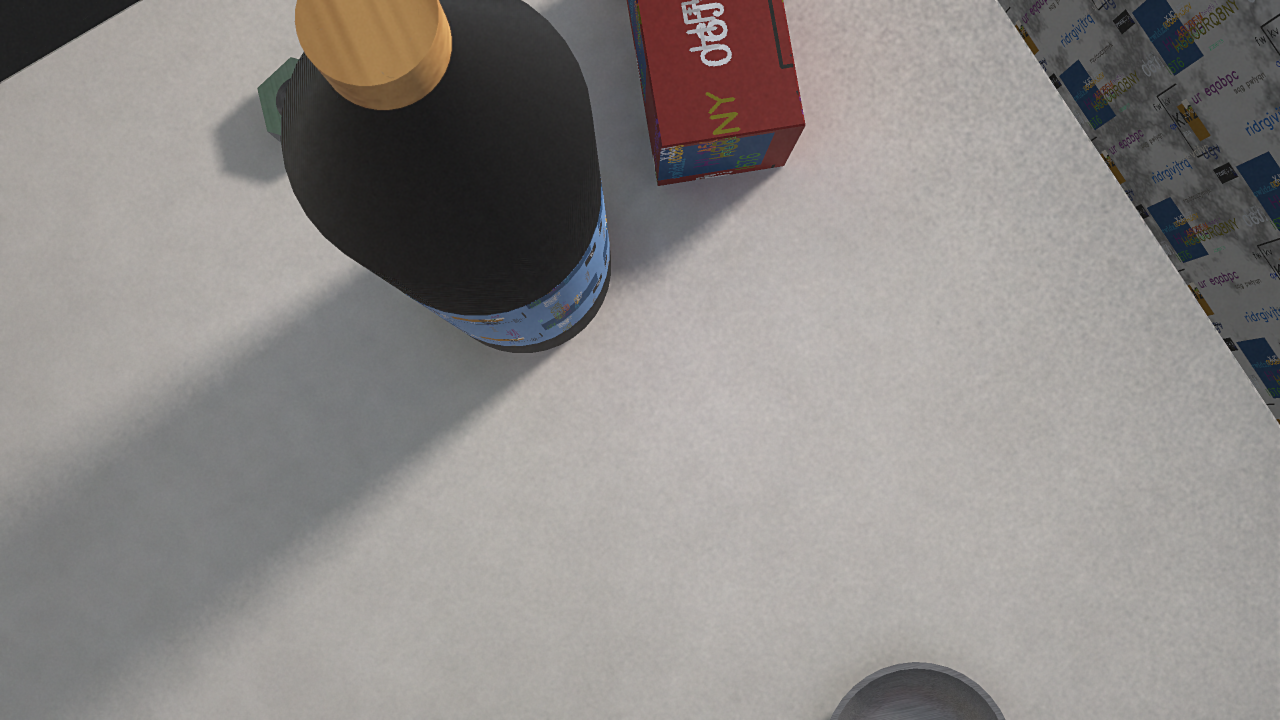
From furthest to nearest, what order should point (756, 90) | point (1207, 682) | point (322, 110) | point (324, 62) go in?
point (1207, 682) → point (756, 90) → point (322, 110) → point (324, 62)

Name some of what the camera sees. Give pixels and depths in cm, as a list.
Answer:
- bottle [453, 161]: 26.0 cm

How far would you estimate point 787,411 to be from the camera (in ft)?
1.73

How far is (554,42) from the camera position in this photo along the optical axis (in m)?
0.29

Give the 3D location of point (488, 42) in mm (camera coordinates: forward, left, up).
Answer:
(260, 37, 77)

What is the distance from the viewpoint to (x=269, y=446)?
52.4 centimetres

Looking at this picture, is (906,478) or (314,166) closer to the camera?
(314,166)

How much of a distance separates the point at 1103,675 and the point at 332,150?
1.456ft

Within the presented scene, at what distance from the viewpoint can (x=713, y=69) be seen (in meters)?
0.47

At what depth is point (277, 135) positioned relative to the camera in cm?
51.9

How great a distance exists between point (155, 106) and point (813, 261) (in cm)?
34.0

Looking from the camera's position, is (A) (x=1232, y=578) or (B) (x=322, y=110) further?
(A) (x=1232, y=578)

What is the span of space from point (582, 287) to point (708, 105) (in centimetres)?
10.7

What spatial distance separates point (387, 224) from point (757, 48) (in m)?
0.25

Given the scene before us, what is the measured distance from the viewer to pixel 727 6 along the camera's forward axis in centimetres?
47.1

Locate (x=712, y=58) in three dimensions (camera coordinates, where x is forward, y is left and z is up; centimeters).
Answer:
(46.9, -3.2, 13.3)

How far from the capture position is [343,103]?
9.58 inches

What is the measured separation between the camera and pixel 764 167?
20.95 inches
